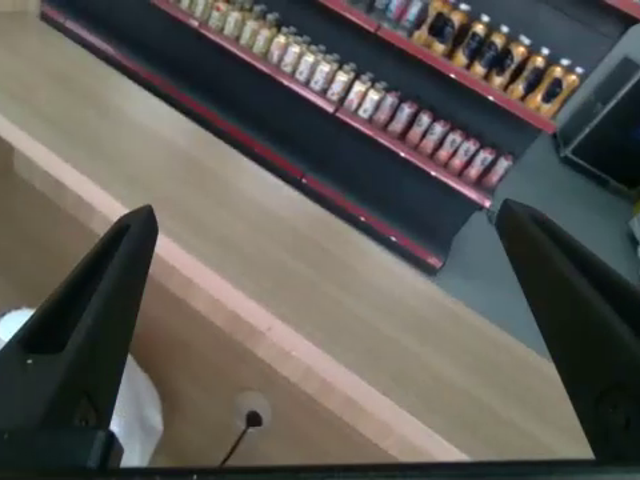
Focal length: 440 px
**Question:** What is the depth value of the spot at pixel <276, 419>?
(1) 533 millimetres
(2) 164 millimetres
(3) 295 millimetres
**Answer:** (1)

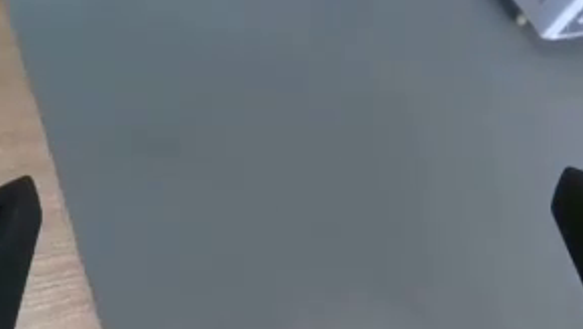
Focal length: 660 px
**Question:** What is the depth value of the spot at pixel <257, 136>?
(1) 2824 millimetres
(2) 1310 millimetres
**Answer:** (2)

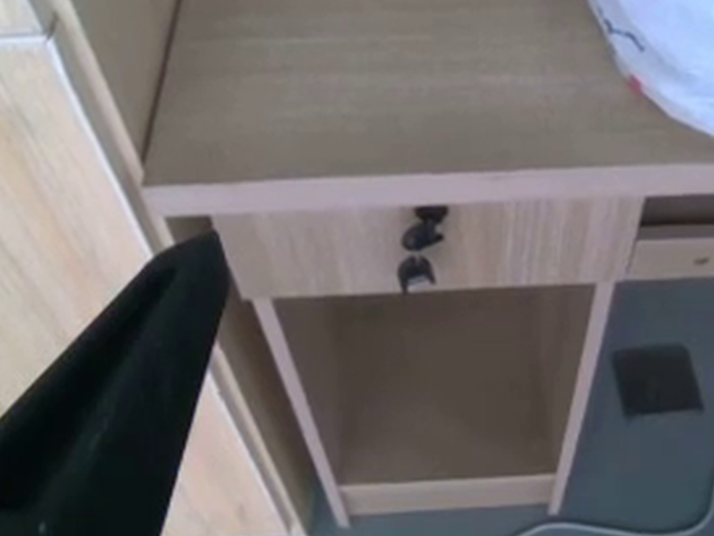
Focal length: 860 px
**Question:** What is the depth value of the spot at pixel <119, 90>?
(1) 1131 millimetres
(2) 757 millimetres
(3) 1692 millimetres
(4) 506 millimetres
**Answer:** (4)

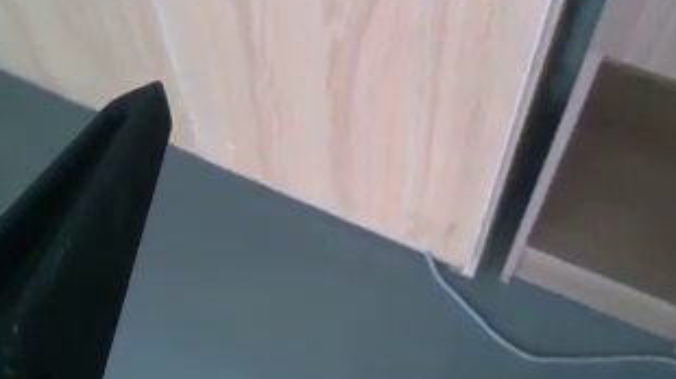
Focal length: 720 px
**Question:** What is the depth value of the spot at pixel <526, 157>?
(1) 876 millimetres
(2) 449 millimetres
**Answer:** (1)

